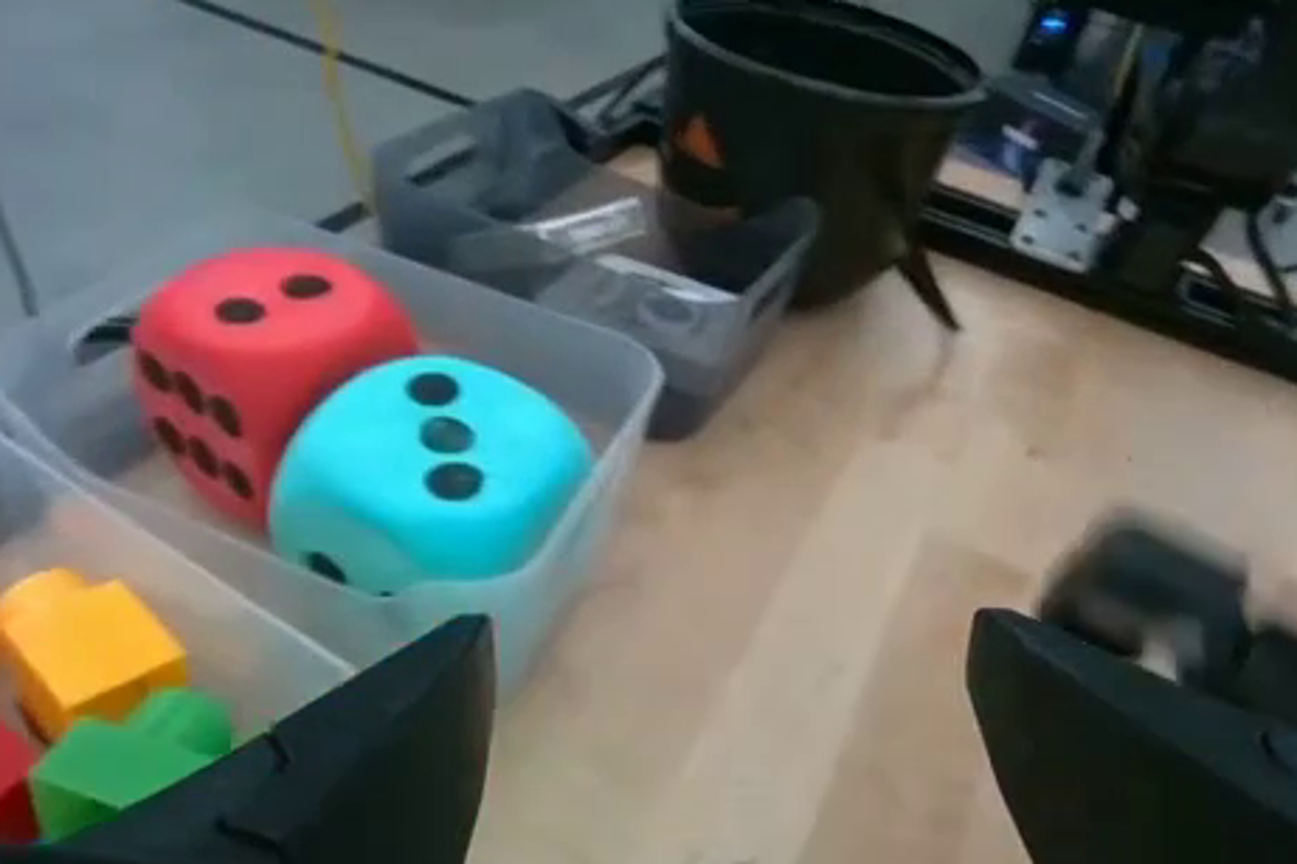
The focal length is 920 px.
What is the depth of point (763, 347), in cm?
47.8
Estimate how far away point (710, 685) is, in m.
0.335
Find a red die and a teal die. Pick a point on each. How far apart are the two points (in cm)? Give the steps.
Red die: pixel (271, 322), depth ≈ 31.5 cm
Teal die: pixel (440, 460), depth ≈ 27.7 cm
Gap across the image ≈ 8.3 cm
Depth gap = 31.5 − 27.7 = 3.8 cm
Straight-line distance = √(gap across the image² + depth gap²) = √(8.3² + 3.8²) = 9.1 cm
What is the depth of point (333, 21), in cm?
295.8
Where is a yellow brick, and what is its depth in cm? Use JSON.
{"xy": [102, 657], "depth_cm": 24.0}
